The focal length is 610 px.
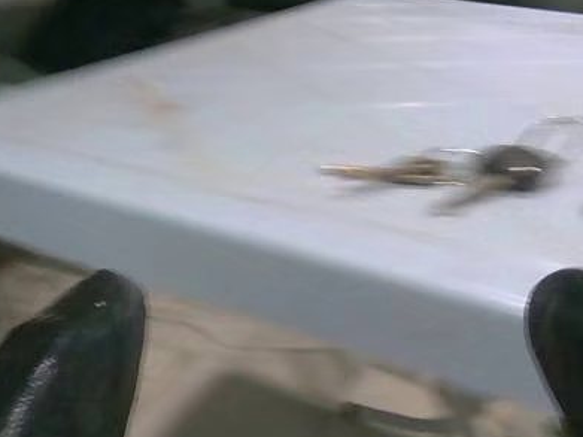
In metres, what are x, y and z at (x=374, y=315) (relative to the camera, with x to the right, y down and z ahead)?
(0.029, 0.034, 0.213)

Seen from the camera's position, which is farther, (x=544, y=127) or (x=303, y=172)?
(x=544, y=127)

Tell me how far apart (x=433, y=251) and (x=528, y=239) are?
0.131 ft

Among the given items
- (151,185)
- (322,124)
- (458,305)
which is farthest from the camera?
(322,124)

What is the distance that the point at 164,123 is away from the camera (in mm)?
331

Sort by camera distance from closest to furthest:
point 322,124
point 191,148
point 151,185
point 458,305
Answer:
point 458,305, point 151,185, point 191,148, point 322,124

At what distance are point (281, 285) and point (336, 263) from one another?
25 millimetres

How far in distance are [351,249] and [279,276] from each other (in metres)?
0.029

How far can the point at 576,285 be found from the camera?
9.2 centimetres

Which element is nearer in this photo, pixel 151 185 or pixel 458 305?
pixel 458 305

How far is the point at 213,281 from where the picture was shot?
0.240m

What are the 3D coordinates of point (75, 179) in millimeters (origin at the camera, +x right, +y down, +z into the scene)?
(-94, -17, 266)

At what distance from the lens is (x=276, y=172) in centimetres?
27.6

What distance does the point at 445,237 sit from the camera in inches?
8.86

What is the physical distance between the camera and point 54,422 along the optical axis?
0.212ft

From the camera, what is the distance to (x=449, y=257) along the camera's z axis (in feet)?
0.692

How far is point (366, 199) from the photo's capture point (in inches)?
9.96

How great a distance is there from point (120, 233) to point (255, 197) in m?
0.060

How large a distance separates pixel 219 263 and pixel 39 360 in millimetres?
169

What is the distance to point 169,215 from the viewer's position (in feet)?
0.797

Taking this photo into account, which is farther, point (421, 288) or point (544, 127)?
point (544, 127)

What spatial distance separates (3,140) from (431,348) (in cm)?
22.3

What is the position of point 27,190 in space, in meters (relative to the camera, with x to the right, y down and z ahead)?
(-0.118, -0.012, 0.274)
